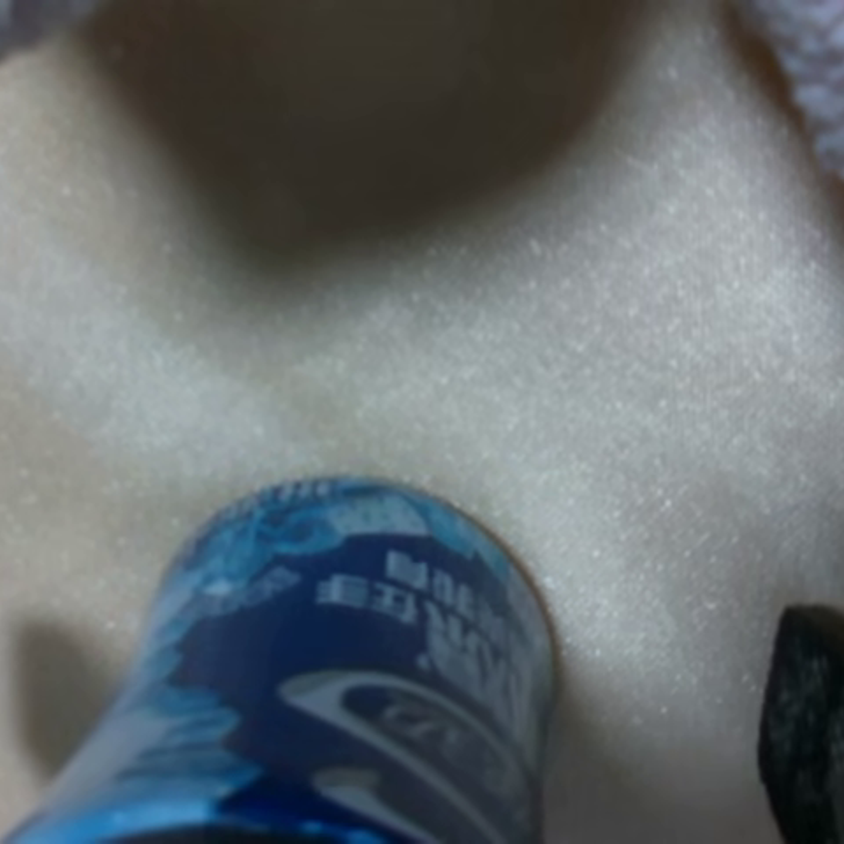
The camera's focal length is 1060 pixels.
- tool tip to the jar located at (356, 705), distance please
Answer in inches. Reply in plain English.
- It measures 1.3 inches.
